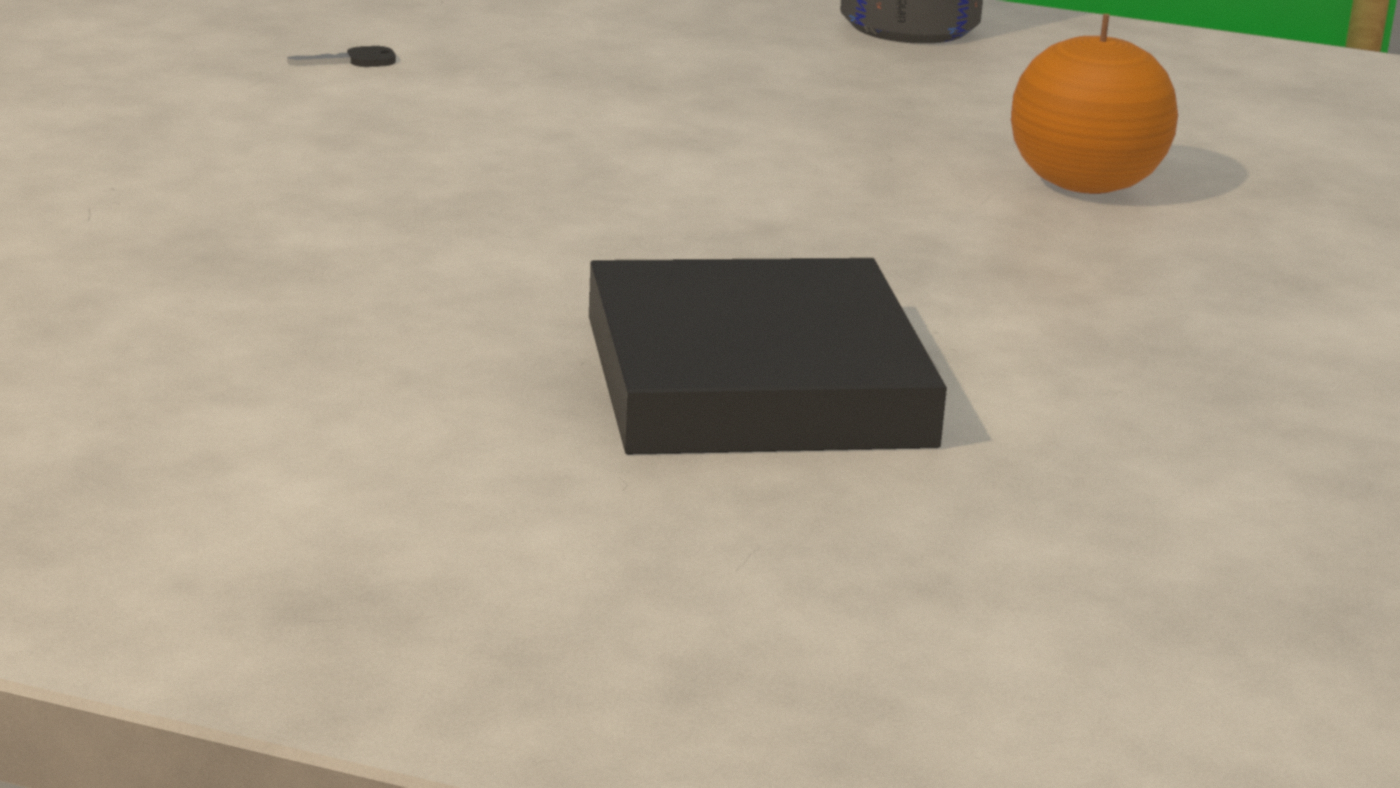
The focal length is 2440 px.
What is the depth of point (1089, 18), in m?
1.155
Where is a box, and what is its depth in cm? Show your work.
Position in the image: (761, 357)
Endpoints: (599, 357), (926, 351)
Size in the image = sqrt((926 - 599)**2 + (357 - 351)**2) = 327 px
Physical size ~ 10.0 cm
Depth = focal length * physical size / size in the image = 2440 * 10.0 / 327 = 74.6 cm
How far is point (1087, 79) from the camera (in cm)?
90.0
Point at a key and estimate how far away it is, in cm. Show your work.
Position in the image: (351, 57)
Endpoints: (290, 56), (395, 56)
Size in the image = 395 - 290 = 105 px
Physical size ~ 4.4 cm
Depth = focal length * physical size / size in the image = 2440 * 4.4 / 105 = 102.2 cm
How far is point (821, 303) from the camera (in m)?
0.767
